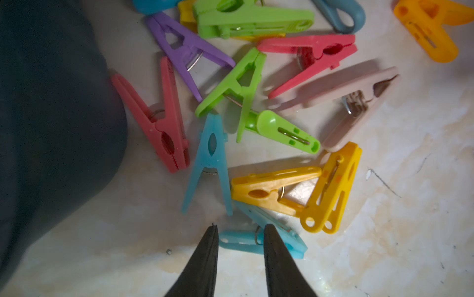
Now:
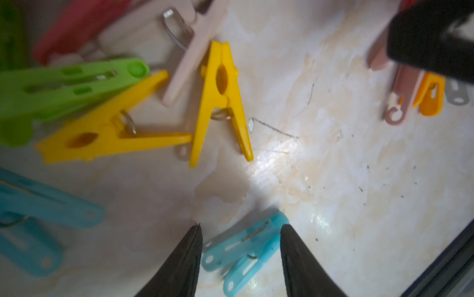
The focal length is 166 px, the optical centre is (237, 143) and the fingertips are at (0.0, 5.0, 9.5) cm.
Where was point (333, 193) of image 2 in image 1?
[416, 258]
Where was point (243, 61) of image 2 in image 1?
[379, 125]
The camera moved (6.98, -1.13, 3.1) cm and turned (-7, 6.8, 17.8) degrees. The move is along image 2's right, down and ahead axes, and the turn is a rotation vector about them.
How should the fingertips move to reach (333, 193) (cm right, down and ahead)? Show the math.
Match in image 1: (416, 258)
Lens distortion: small
Corrected for the turn = (416, 258) rotated by (7, -6.8, -17.8) degrees = (390, 173)
Parallax in x = 390 - 333 = 57 px
Pixels from centre = 390 - 237 = 153 px
Depth = (focal length × move right - pixels from centre × move ahead) / parallax = (166 × 6.98 - 153 × 3.1) / 57 = (1158.68 - 474.3) / 57 = 684.38 / 57 = 12.0 cm
Right of the camera ≈ 6.9 cm
Down from the camera ≈ 3.3 cm
Offset = (right, down, depth) - fingertips = (6.9, 3.3, 12.0) - (0.0, 5.0, 9.5) = (6.9, -1.7, 2.5) cm
Would the fingertips close on that exact spot? no
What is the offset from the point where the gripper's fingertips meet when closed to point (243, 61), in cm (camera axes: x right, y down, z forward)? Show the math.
Match in image 1: (379, 125)
Lens distortion: small
Corrected for the turn = (379, 125) rotated by (7, -6.8, -17.8) degrees = (338, 69)
Parallax in x = 338 - 243 = 95 px
Pixels from centre = 338 - 237 = 101 px
Depth = (focal length × move right - pixels from centre × move ahead) / parallax = (166 × 6.98 - 101 × 3.1) / 95 = (1158.68 - 313.1) / 95 = 845.58 / 95 = 8.9 cm
Right of the camera ≈ 0.3 cm
Down from the camera ≈ -4.1 cm
Offset = (right, down, depth) - fingertips = (0.3, -4.1, 8.9) - (0.0, 5.0, 9.5) = (0.3, -9.1, -0.6) cm
Would the fingertips close on that exact spot? no
